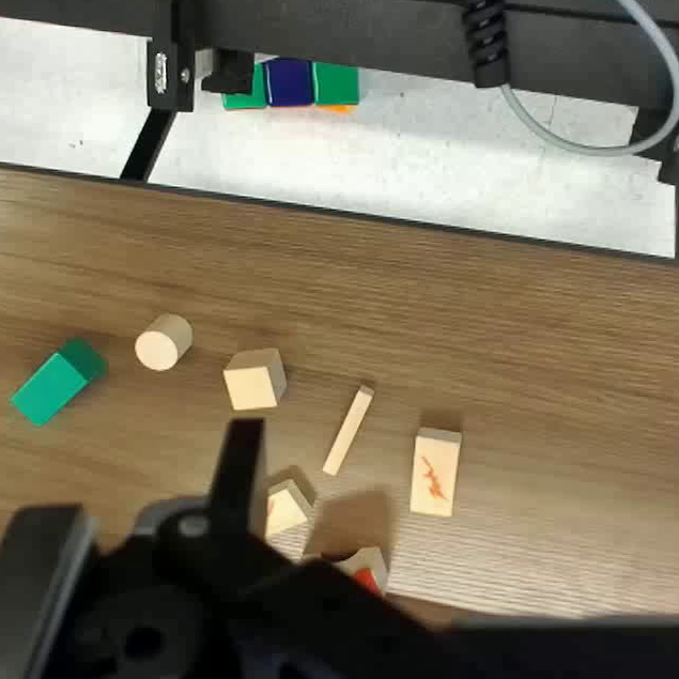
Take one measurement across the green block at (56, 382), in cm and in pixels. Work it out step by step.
True size ≈ 7.1 cm
Opposite edges: (21, 412), (94, 350)
Size in pixels = √((94 − 21)² + (412 − 350)²) = 96 px
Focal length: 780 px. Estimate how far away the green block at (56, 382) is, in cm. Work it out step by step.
Distance from the camera = focal length × true size ÷ size in pixels = 780 × 7.1 ÷ 96 = 57.7 cm
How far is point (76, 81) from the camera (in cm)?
111.7
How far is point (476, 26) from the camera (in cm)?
41.1
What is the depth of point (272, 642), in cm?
8.8
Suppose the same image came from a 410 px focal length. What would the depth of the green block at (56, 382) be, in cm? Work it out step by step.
Distance from the camera = focal length × true size ÷ size in pixels = 410 × 7.1 ÷ 96 = 30.3 cm
